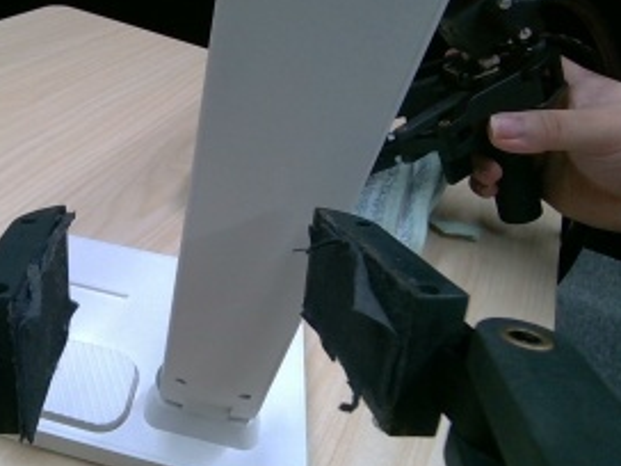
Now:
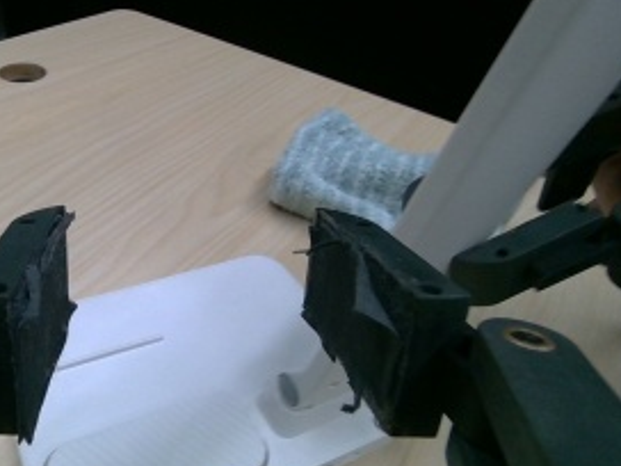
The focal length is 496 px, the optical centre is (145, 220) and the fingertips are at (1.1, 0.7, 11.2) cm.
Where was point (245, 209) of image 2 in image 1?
[173, 207]
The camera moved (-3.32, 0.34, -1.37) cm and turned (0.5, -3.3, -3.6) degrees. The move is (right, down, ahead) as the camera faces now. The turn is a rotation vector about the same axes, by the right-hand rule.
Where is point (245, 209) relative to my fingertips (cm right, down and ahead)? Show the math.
Match in image 1: (173, 207)
Lens distortion: small
Corrected for the turn = (173, 207) rotated by (-0.5, 3.3, 3.6) degrees = (202, 214)
Shift in x = 202 - 245 = -43 px
Pixels from centre = 202 - 145 = 57 px
Depth = (focal length * move right - pixels from centre * move ahead) / shift = (496 * (-3.32) - 57 * (-1.37)) / (-43) = (-1646.72 - (-78.09)) / (-43) = -1568.63 / (-43) = 36.5 cm
Right of the camera = (x - centre x) * depth / focal length = (245 - 145) * 36.5 / 496 = 7.4 cm
Down from the camera = (y - centre y) * depth / focal length = (209 - 220) * 36.5 / 496 = -0.8 cm
From the fingertips = (right, down, depth) - fingertips = (7.4, -0.8, 36.5) - (1.1, 0.7, 11.2) = (6.3, -1.5, 25.3) cm
Between the fingers? no
